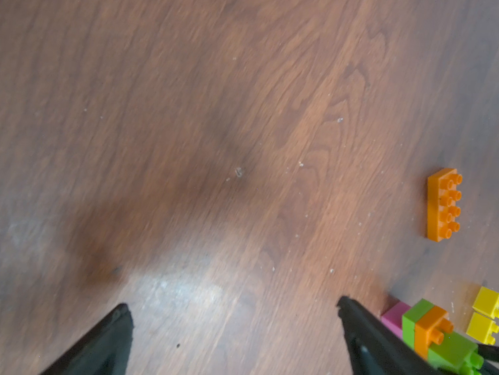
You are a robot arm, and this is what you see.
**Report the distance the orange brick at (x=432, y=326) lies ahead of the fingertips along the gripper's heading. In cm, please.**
4.9

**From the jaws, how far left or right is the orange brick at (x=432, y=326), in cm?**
right by 15.7

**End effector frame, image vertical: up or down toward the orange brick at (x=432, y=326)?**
down

